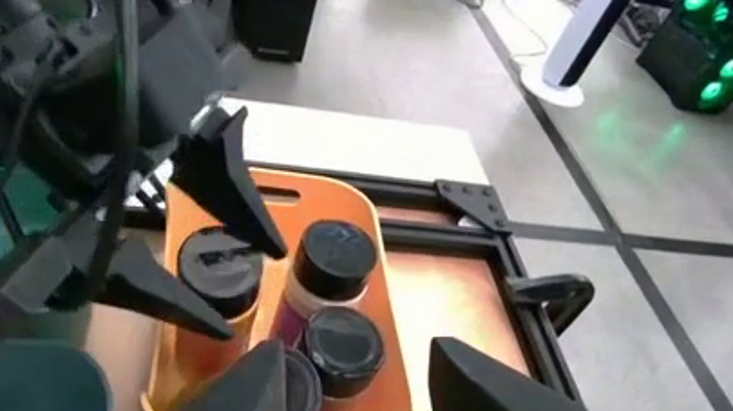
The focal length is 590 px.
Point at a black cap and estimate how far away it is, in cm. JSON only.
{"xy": [337, 247], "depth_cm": 33.4}
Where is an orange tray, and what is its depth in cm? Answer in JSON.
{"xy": [304, 198], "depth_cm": 43.7}
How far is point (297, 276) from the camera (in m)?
0.34
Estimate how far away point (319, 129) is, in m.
0.60
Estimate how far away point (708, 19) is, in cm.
288.1
